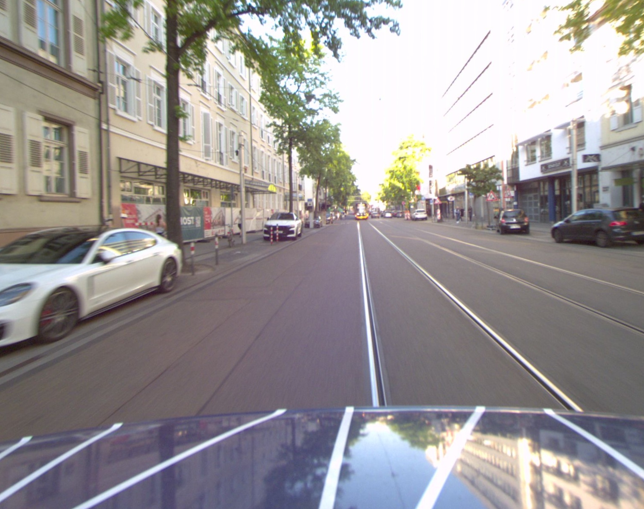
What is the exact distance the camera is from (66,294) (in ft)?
18.5

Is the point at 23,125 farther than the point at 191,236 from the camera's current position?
No

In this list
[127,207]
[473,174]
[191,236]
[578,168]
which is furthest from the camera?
[473,174]

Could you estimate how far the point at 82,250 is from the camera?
6.59 m

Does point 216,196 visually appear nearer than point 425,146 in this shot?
Yes

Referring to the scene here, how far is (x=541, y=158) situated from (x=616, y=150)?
340 inches

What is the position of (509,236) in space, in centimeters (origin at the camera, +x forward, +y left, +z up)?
(2163, -1099, 108)

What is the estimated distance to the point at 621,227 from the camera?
12724 mm

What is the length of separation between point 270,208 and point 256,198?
18.1 feet

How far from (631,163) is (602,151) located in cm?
251

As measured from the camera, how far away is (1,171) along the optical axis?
10552mm

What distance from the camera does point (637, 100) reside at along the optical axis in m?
16.8

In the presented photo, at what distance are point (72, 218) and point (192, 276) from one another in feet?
17.4

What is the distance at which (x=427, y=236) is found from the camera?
74.4ft

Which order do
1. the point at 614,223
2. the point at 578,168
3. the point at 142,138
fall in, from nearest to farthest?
1. the point at 614,223
2. the point at 142,138
3. the point at 578,168

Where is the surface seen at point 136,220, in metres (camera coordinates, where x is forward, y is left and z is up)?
(15.81, 7.21, 1.43)

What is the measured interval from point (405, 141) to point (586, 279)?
5746 centimetres

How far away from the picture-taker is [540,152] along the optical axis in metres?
27.0

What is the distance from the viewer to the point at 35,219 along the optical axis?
11.7m

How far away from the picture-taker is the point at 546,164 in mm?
26071

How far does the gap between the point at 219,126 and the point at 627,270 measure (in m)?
24.6

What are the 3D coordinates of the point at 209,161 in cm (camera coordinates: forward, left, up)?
(2433, 691, 587)

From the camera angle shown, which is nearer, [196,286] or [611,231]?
[196,286]
